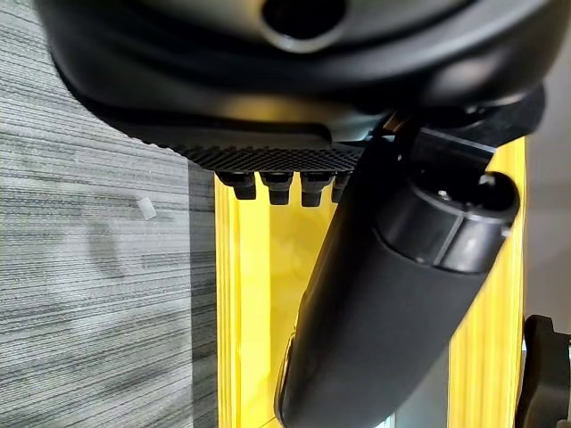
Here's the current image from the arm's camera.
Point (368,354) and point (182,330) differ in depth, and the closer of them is point (368,354).
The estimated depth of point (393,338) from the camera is 8.2 cm.
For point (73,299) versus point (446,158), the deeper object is point (73,299).
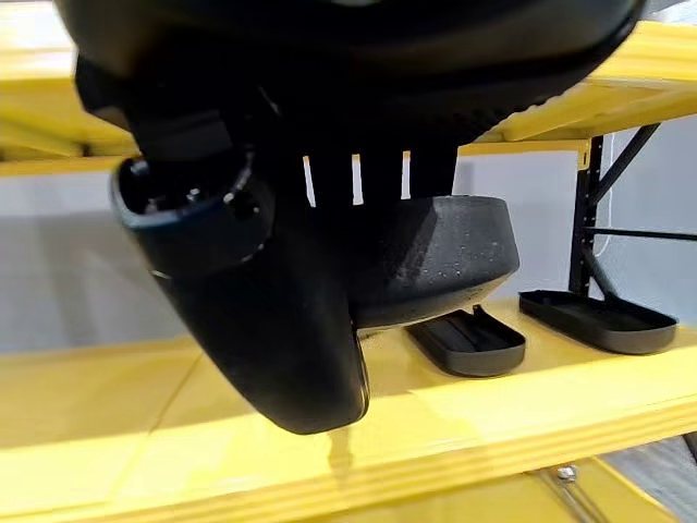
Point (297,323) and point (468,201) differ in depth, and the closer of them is point (297,323).
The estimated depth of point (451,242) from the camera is 9.1 cm.
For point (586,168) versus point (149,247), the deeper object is point (586,168).
